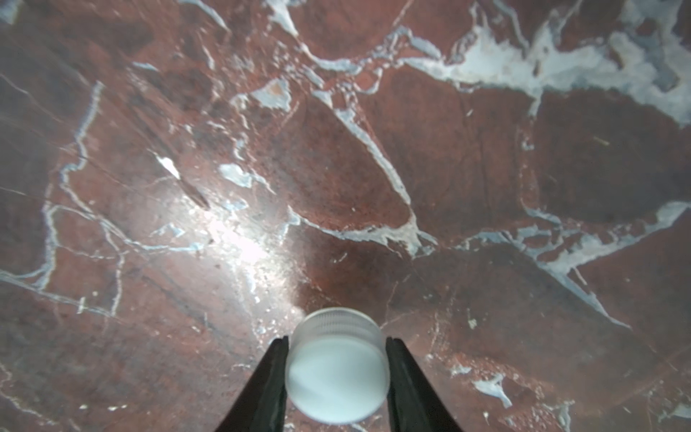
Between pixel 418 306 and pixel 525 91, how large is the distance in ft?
0.29

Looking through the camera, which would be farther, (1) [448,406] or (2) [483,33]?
(1) [448,406]

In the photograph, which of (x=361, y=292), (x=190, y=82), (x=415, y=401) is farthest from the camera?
(x=361, y=292)

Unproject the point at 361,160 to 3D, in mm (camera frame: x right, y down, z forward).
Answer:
(9, -19, 94)

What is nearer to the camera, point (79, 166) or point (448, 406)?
point (79, 166)

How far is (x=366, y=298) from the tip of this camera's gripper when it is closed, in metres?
0.02

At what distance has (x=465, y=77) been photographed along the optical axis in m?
0.09

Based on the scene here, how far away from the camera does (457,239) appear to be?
0.336ft

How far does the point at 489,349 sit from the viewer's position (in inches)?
4.62

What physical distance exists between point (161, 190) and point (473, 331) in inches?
5.86

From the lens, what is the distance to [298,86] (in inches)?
3.43

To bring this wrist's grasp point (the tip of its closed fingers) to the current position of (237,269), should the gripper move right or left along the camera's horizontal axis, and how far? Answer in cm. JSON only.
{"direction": "left", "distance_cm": 4.5}

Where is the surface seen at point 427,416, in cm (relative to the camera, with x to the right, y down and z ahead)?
(2.2, 4.7, 6.0)

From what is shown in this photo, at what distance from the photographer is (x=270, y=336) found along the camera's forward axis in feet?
0.38

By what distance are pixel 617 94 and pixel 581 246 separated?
55 mm

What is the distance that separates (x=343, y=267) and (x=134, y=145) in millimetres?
94

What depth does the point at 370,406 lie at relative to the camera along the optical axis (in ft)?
0.28

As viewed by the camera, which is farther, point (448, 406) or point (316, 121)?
point (448, 406)

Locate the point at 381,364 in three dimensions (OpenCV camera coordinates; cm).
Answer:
(1.4, 4.8, 8.3)

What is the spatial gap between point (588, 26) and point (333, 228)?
0.361ft

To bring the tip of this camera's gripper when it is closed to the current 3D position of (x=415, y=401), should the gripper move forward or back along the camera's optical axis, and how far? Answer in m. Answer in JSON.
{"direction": "back", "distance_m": 0.029}

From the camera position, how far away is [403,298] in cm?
11.0

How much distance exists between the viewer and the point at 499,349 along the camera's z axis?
0.385 ft

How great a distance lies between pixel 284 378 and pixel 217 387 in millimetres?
67

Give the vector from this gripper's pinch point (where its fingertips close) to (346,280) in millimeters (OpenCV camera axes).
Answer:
(3, -22, 13)

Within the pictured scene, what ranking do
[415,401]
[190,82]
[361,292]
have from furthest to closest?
[361,292]
[190,82]
[415,401]

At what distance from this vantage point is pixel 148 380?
0.12 m
